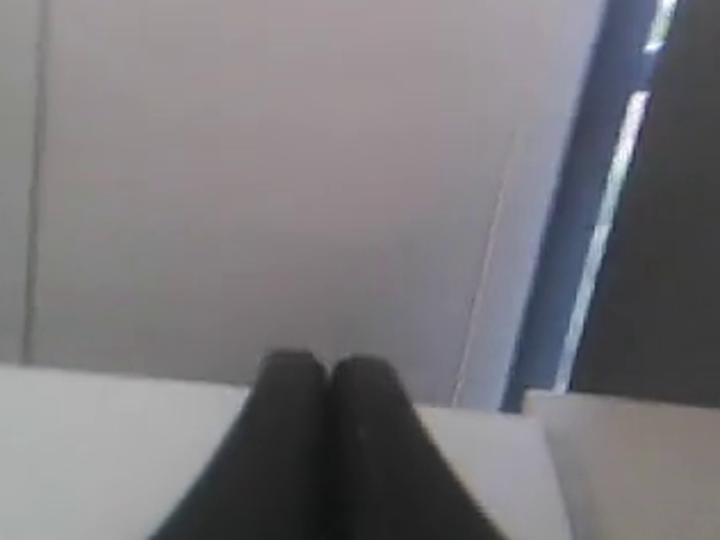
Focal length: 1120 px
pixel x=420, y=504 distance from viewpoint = 0.087 m
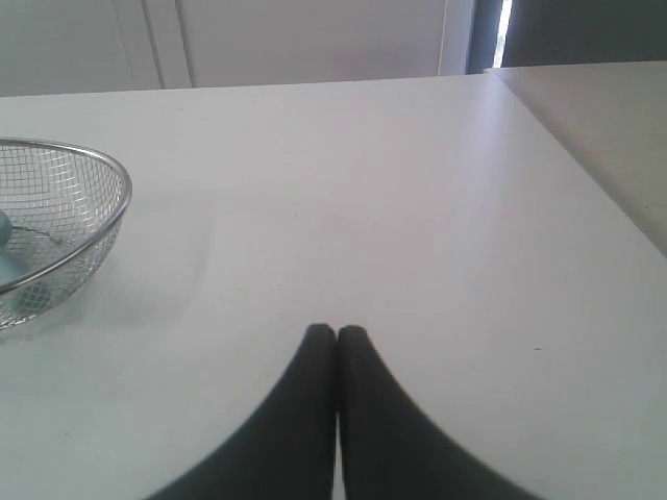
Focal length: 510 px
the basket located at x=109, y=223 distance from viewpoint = 0.334 m
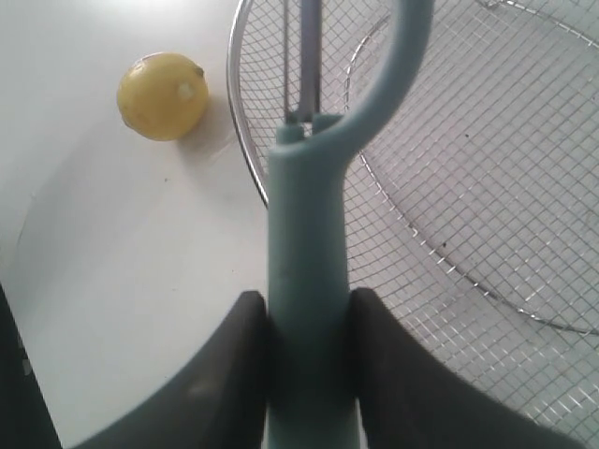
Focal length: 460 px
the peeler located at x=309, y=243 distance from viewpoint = 0.110 m
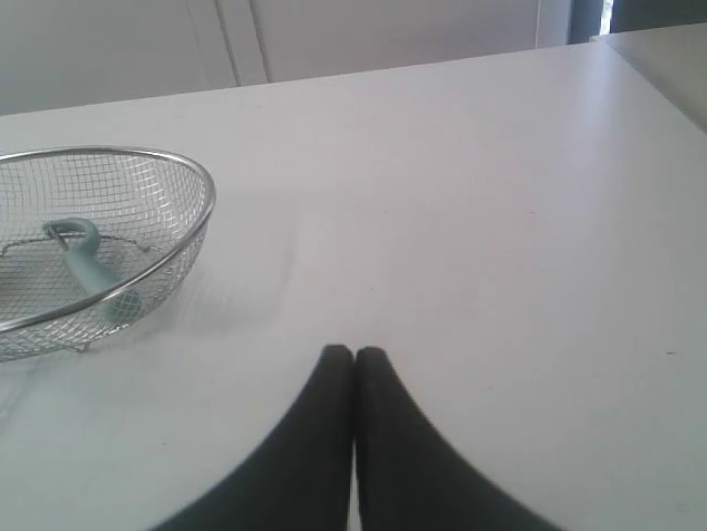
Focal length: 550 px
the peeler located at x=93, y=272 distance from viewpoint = 0.377 m
